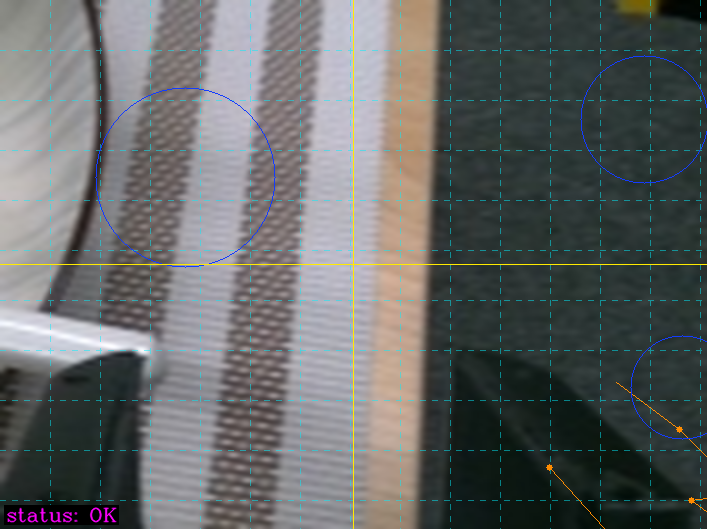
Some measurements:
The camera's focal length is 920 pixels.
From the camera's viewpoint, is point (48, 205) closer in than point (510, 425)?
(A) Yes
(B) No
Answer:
(B)
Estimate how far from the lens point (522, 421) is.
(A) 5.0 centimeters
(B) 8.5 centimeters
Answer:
(B)
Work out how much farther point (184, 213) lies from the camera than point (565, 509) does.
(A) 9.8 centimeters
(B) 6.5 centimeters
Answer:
(A)
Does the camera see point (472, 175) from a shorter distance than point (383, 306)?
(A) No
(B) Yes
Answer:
(A)
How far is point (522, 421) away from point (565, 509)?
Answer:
1.2 centimeters
